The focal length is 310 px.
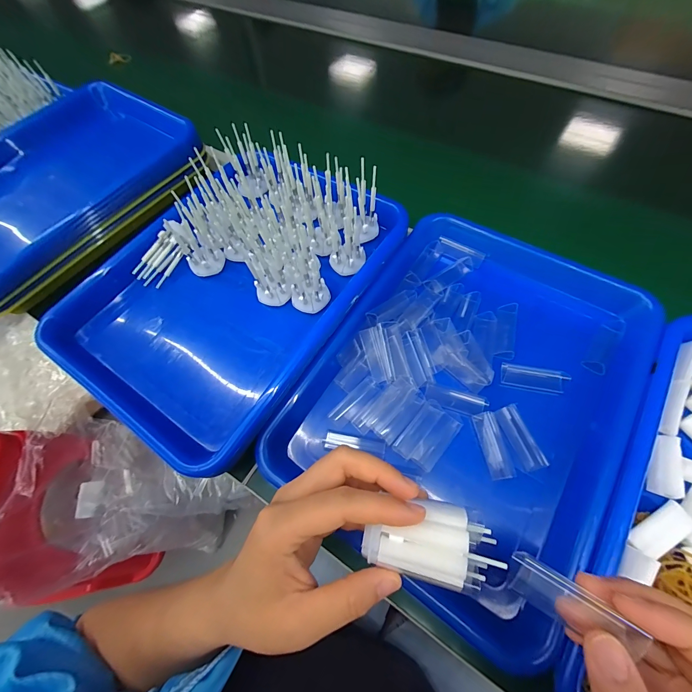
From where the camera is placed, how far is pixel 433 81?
1607 mm

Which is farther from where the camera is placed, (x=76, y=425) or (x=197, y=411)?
(x=76, y=425)

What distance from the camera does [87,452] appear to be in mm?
659

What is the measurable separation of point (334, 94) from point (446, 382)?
7.108ft

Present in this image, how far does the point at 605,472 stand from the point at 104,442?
0.853 m

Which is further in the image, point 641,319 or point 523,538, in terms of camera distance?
point 641,319

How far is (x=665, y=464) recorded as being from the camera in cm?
24.2

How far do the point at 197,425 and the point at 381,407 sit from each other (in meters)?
0.165

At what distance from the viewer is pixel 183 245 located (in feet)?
1.105

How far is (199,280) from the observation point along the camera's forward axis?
1.149ft

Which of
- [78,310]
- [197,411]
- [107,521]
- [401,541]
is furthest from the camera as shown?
[107,521]

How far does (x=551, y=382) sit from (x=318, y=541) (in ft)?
0.802

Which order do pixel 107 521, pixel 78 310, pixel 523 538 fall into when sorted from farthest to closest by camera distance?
1. pixel 107 521
2. pixel 78 310
3. pixel 523 538

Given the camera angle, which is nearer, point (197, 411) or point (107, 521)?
point (197, 411)

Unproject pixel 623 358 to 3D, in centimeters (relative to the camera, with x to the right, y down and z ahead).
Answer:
(24.9, 1.1, 28.2)

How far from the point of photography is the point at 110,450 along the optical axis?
25.96 inches

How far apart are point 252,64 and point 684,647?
6.282 ft

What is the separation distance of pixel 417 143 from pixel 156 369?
2.110 meters

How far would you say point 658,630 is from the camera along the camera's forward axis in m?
0.132

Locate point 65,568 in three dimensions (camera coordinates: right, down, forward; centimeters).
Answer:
(-51.2, 40.8, 57.3)

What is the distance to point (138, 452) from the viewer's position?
70.5cm

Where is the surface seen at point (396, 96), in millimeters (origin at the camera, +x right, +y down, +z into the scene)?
(265, -1299, 1635)

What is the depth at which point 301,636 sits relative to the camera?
159mm
